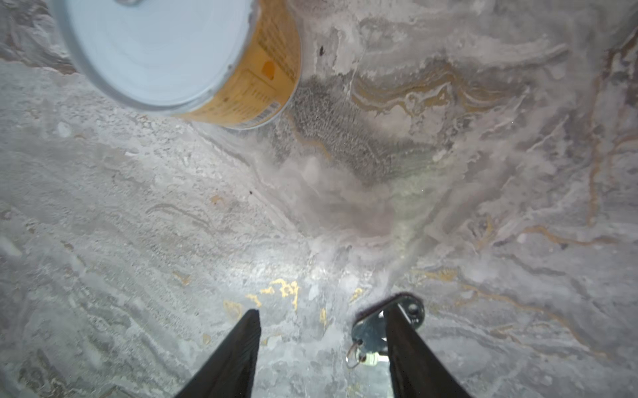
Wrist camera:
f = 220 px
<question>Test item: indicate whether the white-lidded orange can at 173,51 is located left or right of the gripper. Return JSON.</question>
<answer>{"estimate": "left"}</answer>
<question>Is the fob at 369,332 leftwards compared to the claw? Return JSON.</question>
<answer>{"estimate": false}</answer>
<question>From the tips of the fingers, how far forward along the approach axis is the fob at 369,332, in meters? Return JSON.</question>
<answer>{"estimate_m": 0.031}</answer>
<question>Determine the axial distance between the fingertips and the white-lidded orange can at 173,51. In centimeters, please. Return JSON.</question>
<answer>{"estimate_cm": 2.5}</answer>
